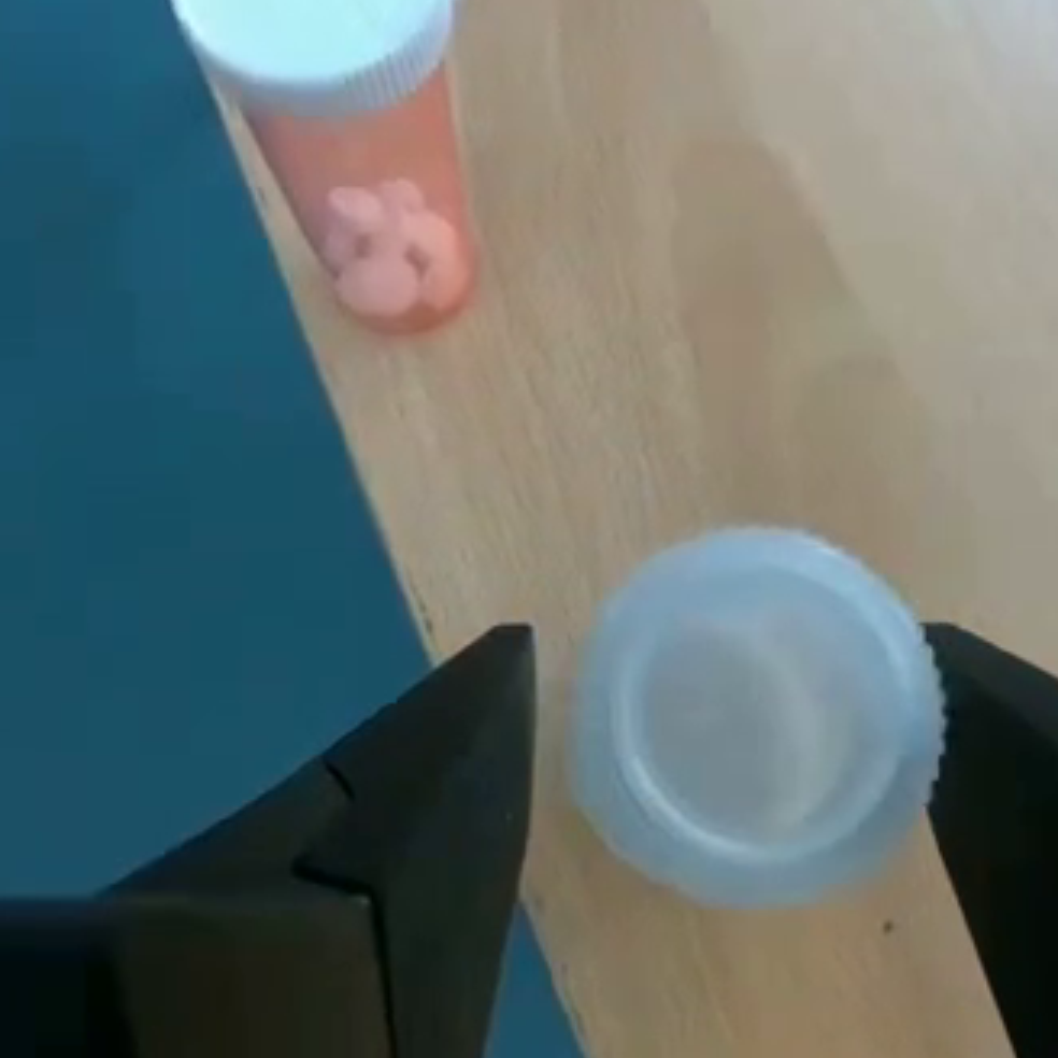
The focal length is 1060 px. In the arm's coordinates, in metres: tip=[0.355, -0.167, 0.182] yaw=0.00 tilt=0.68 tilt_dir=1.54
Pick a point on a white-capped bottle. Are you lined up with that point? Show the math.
White-capped bottle: at (753, 714)
Where the gripper would land if lowered straight down: (753, 681)
Offset right in the picture ≈ -0.002 m
Offset up in the picture ≈ -0.006 m
Picture right, in the arm's axes = (cos(yaw), sin(yaw)) = (cos(0.00), sin(0.00)) = (1.000, 0.000)
Picture up, in the arm's axes = (-sin(yaw), cos(yaw)) = (0.000, 1.000)
Move = offset right · picture right + offset up · picture up = -0.002 · (1.000, 0.000) + (-0.006) · (0.000, 1.000) = (-0.002, -0.006) m
Goal = tip + move = (0.355, -0.167) + (-0.002, -0.006) = (0.353, -0.173) m
Distance to move = √((-0.002)² + (-0.006)²) = 0.006 m
Lined up (within 0.02 m)? 0.006 < 0.02, so yes
